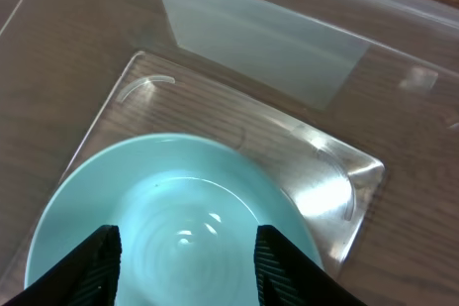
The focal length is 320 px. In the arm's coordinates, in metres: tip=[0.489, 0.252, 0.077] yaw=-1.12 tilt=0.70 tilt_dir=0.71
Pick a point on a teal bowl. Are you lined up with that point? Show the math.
Teal bowl: pixel (168, 185)
Spot straight below the gripper: (209, 229)
Offset right in the image ≈ -0.020 m
Offset up in the image ≈ 0.021 m
Image right, in the arm's axes = (cos(yaw), sin(yaw)) = (cos(-1.12), sin(-1.12)) = (0.436, -0.900)
Image up, in the arm's axes = (-sin(yaw), cos(yaw)) = (0.900, 0.436)
Move = offset right × image right + offset up × image up = -0.020 × (0.436, -0.900) + 0.021 × (0.900, 0.436) = (0.010, 0.027) m
Target = tip + move = (0.489, 0.252) + (0.010, 0.027) = (0.499, 0.279) m
Distance to move = √(0.010² + 0.027²) = 0.029 m
Lined up (within 0.02 m)? 0.029 ≥ 0.02, so no
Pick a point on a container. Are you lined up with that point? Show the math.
Container: pixel (19, 81)
Spot straight below the gripper: (209, 229)
Offset right in the image ≈ -0.093 m
Offset up in the image ≈ 0.072 m
Image right, in the arm's axes = (cos(yaw), sin(yaw)) = (cos(-1.12), sin(-1.12)) = (0.436, -0.900)
Image up, in the arm's axes = (-sin(yaw), cos(yaw)) = (0.900, 0.436)
Move = offset right × image right + offset up × image up = -0.093 × (0.436, -0.900) + 0.072 × (0.900, 0.436) = (0.024, 0.115) m
Target = tip + move = (0.489, 0.252) + (0.024, 0.115) = (0.513, 0.367) m
Distance to move = √(0.024² + 0.115²) = 0.117 m
Lined up (within 0.02 m)? 0.117 ≥ 0.02, so no
